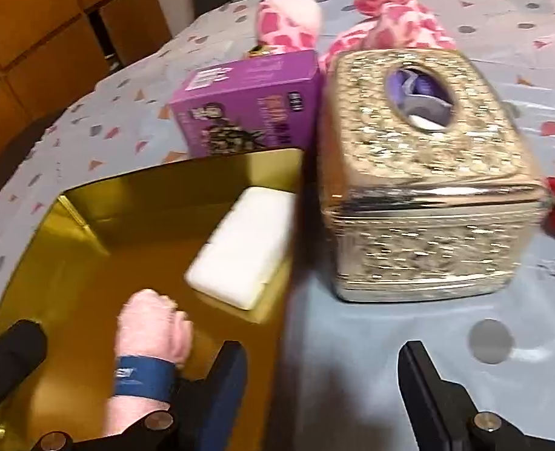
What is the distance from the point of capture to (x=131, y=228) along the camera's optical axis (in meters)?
0.35

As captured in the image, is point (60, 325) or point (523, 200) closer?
point (523, 200)

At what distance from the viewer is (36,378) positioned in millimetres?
266

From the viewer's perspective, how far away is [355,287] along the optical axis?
219mm

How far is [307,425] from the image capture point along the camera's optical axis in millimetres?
192

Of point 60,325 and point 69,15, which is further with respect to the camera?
point 69,15

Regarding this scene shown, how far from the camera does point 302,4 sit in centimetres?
33.3

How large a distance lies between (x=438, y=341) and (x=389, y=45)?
0.734 ft

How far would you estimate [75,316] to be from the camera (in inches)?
11.92

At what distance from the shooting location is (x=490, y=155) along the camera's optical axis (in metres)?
0.16

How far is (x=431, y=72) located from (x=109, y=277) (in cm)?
31.5

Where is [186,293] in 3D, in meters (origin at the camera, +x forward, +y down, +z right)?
(0.280, 0.052, -0.071)

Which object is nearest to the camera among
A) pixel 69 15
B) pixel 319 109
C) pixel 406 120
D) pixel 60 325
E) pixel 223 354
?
pixel 223 354

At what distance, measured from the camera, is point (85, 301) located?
311 mm

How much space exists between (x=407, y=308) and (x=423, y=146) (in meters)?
0.11

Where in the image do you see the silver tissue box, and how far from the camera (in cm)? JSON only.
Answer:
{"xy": [427, 189], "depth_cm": 16.0}

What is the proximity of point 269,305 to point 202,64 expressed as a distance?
19.03 inches

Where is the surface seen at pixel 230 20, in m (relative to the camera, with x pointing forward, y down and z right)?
(0.739, -0.458, -0.116)
